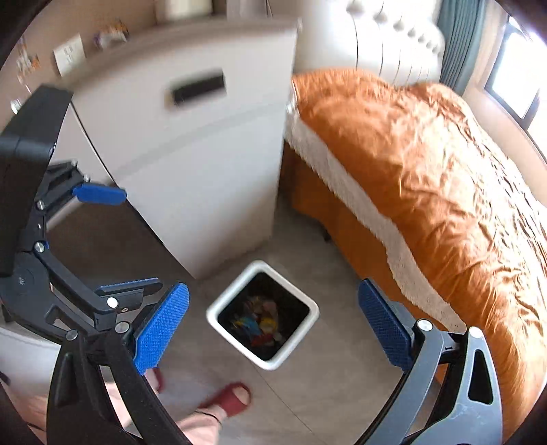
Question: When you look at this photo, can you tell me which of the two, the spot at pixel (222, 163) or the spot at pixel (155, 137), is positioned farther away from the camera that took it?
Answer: The spot at pixel (222, 163)

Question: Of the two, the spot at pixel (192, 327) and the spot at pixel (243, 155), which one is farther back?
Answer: The spot at pixel (192, 327)

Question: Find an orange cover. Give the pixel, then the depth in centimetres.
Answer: (427, 164), 45.4 cm

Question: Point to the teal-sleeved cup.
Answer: Not found

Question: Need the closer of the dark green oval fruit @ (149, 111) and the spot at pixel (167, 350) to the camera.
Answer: Can't see any dark green oval fruit

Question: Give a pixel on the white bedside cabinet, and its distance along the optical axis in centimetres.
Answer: (191, 164), 32.5 cm

